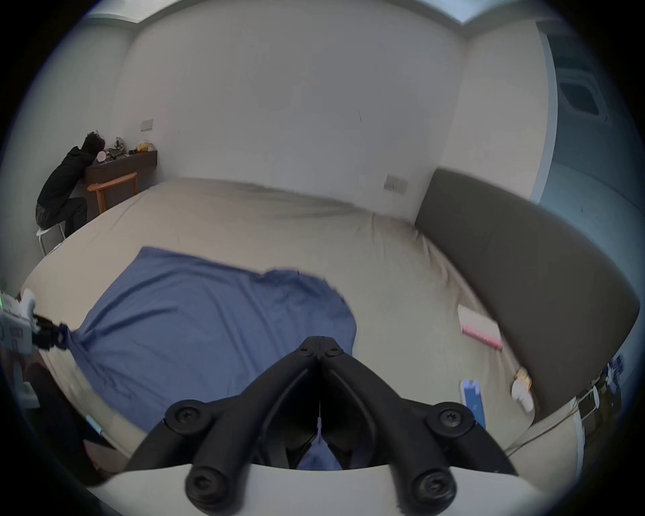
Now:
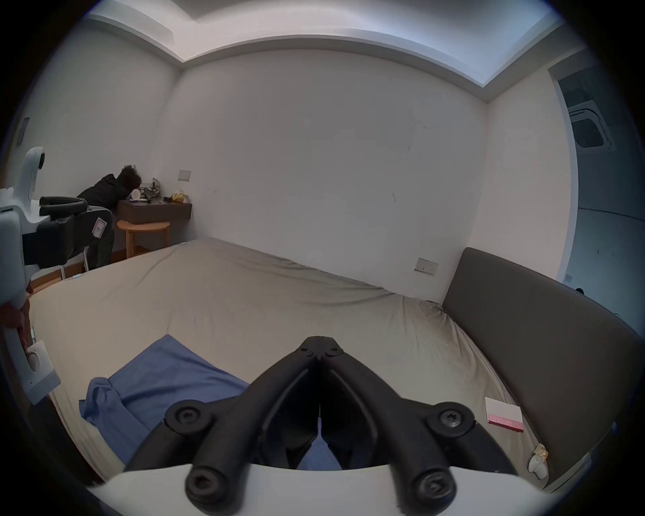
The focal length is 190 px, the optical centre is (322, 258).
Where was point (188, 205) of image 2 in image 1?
[154, 152]
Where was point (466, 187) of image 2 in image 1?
[438, 109]
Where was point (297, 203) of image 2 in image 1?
[260, 127]
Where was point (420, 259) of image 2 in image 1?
[389, 177]
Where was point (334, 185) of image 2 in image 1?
[297, 107]
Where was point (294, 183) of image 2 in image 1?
[256, 110]
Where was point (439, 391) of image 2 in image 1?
[407, 293]
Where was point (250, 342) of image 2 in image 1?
[214, 251]
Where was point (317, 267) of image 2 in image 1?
[285, 188]
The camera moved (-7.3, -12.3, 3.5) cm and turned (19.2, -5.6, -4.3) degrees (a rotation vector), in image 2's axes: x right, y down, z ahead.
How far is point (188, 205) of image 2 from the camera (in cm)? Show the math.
In image 1: (154, 152)
Lens distortion: too large to triangulate
Estimated depth ≈ 137.5 cm
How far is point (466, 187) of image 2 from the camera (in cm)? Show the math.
In image 1: (438, 109)
Lens distortion: too large to triangulate
Estimated depth ≈ 110.3 cm
